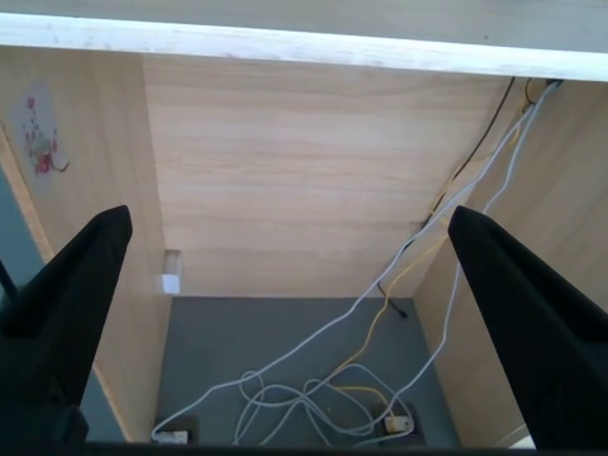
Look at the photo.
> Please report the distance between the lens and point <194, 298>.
Point <194, 298> sits about 121.3 cm away.
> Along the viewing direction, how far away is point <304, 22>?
25.3 cm.
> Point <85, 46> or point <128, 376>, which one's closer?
Closer: point <85, 46>
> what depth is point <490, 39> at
It's roughly 26.7 cm from the lens.
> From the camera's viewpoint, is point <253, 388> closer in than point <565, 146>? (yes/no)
no
